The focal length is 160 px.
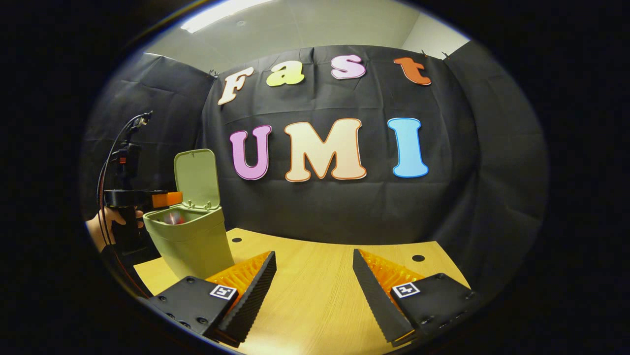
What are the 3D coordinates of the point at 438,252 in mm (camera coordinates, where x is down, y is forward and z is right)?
(351, 461, 536)

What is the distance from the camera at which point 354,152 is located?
647 mm

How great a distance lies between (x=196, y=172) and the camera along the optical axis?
0.39 m

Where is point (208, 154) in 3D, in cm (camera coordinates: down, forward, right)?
(-9.1, 38.2, -31.9)

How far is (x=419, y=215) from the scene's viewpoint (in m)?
0.58

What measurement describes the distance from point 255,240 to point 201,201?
0.41 metres

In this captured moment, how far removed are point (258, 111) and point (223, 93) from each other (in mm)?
434

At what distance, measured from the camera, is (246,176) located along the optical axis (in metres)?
0.78

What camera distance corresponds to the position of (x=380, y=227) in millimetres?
635

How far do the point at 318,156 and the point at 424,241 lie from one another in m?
0.71

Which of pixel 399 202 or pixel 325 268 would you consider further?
pixel 399 202

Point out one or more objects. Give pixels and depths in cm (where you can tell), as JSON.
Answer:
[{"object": "wooden table", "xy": [315, 300], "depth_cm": 32.3}, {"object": "cable", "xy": [112, 147]}, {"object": "bin", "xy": [191, 241], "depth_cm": 25.4}]

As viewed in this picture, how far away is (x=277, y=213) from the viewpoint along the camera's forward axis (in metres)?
0.76

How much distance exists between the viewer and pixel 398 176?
0.60m

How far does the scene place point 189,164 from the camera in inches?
14.99

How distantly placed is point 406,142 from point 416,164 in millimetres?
115

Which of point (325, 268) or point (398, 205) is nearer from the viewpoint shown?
point (325, 268)

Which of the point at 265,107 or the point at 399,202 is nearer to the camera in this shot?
the point at 399,202
